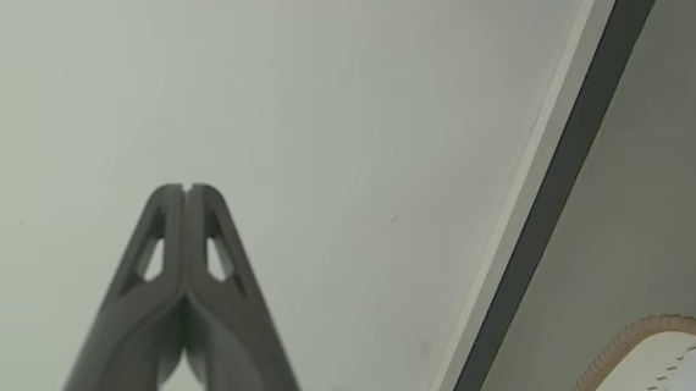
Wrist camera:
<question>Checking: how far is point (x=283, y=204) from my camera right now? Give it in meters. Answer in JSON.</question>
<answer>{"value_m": 0.665}</answer>
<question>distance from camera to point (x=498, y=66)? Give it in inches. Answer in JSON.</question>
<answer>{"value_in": 25.8}</answer>
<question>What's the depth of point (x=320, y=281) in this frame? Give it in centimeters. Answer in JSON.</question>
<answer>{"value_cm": 73.7}</answer>
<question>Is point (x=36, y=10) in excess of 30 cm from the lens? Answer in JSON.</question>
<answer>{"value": true}</answer>
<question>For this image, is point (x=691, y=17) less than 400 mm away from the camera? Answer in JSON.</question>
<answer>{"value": false}</answer>
